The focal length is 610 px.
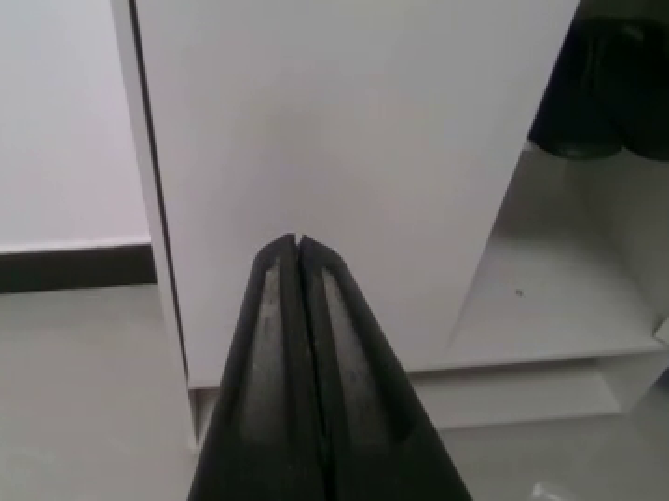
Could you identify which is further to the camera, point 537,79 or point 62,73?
point 62,73

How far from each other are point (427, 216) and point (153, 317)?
36.5 cm

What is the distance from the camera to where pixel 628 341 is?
1.688 ft

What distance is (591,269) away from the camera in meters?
0.562

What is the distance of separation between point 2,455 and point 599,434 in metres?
0.558

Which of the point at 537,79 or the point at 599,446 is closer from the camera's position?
the point at 537,79

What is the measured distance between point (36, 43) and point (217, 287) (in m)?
0.270

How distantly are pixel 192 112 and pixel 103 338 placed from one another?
387 mm

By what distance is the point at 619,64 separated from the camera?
42.5 cm

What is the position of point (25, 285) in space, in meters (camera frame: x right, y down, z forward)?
(-0.330, 0.037, 0.603)

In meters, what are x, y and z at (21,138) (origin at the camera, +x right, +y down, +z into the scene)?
(-0.279, -0.101, 0.510)

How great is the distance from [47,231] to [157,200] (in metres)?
0.334

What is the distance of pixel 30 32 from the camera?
455mm

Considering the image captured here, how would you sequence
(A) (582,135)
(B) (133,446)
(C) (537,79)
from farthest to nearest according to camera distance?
(B) (133,446), (A) (582,135), (C) (537,79)

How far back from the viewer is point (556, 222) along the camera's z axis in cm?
59.8

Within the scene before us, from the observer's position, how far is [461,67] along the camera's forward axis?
29.9 cm

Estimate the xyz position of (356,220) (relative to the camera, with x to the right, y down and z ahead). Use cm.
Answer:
(1.1, -1.7, 35.2)

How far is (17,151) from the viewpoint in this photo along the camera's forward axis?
1.696 ft

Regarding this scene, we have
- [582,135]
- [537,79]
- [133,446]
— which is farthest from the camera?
[133,446]

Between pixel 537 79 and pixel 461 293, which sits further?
pixel 461 293

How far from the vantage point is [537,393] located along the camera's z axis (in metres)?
0.602

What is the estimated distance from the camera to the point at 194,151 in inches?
11.70

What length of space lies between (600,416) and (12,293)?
614mm
